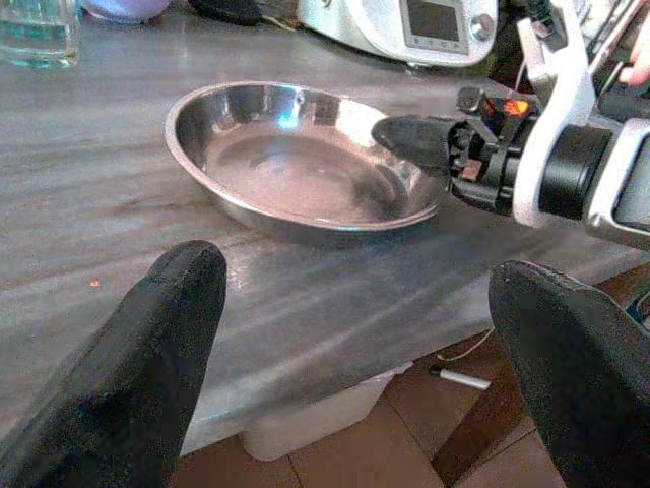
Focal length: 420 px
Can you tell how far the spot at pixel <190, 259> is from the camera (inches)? about 3.4 in
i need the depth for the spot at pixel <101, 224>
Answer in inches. about 7.9 in
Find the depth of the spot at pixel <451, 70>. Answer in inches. about 26.4 in
